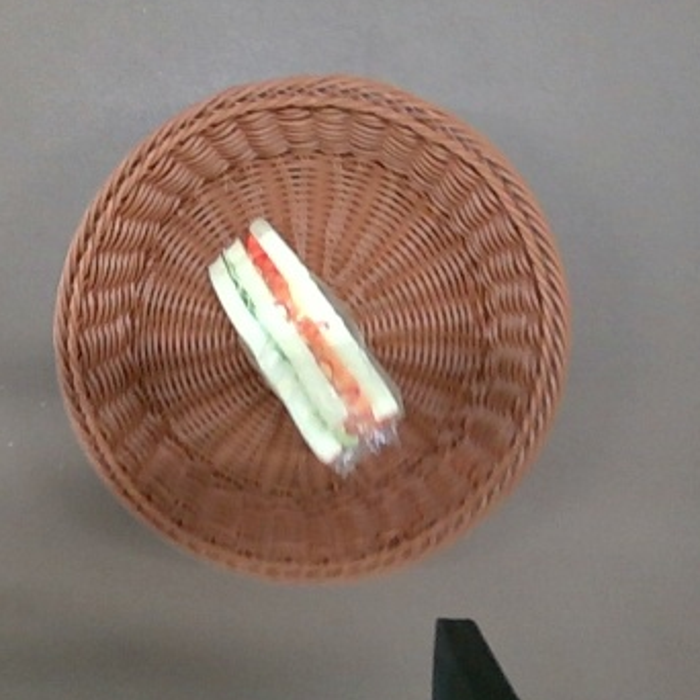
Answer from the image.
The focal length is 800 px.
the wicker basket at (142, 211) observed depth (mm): 460
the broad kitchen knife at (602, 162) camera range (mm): Not in this picture.
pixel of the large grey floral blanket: Not found.
